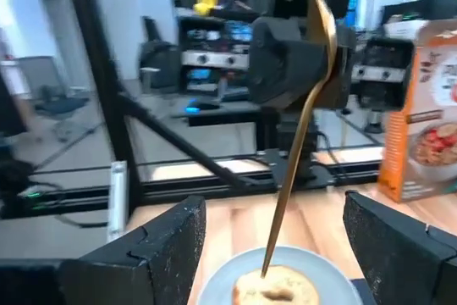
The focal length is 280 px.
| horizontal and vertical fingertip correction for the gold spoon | right: 2 cm and up: 7 cm |
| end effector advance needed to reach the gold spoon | 6 cm |
